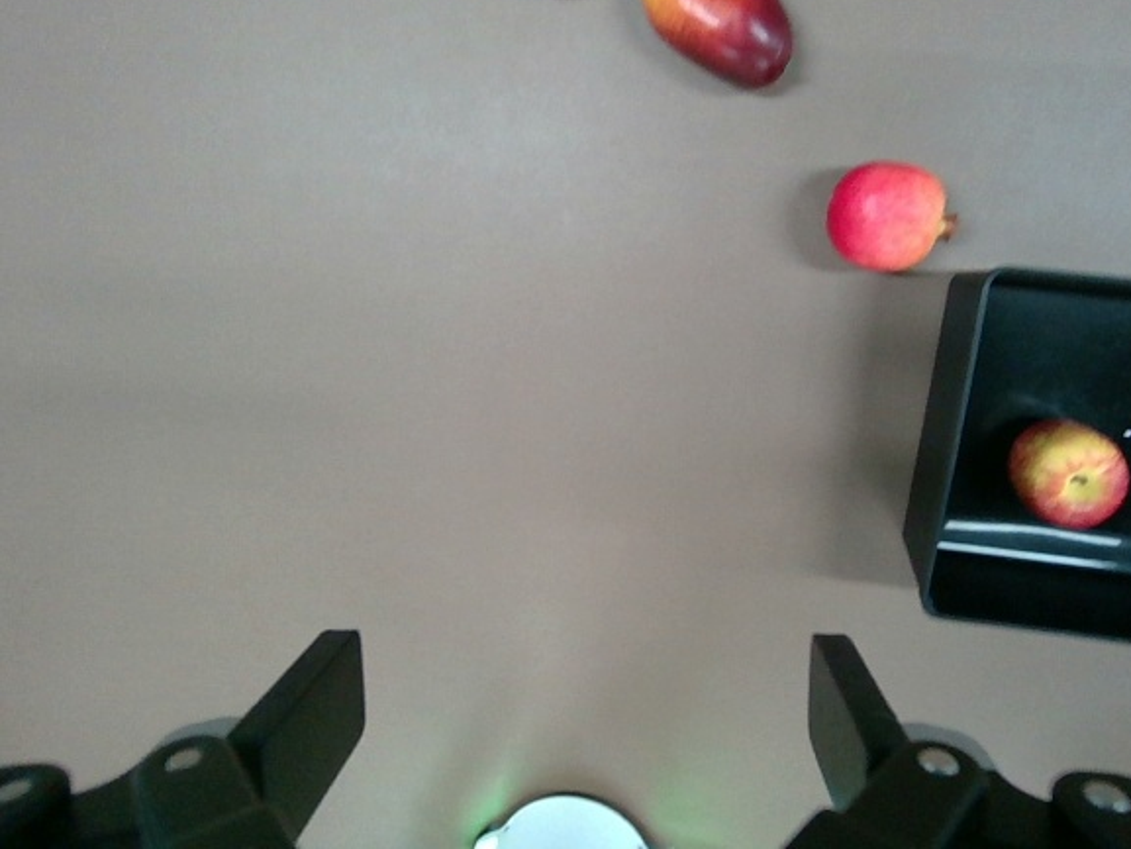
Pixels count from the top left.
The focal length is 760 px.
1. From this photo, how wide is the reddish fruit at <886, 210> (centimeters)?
8.3
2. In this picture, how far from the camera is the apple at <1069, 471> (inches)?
20.3
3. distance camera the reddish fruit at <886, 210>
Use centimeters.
49.6
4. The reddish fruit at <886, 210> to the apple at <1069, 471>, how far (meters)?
0.219
